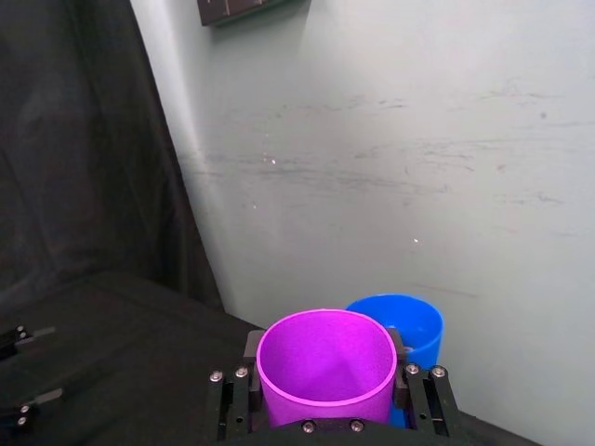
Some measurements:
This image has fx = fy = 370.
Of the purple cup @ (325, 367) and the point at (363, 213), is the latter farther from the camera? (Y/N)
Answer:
Y
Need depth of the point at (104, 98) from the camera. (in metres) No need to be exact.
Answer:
0.78 metres
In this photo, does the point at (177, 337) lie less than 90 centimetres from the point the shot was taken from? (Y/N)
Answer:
Y
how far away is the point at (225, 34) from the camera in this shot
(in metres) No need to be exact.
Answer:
0.77 metres
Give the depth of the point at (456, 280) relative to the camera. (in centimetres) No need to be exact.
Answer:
64 centimetres
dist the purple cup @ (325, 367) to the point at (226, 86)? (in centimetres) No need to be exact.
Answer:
77 centimetres
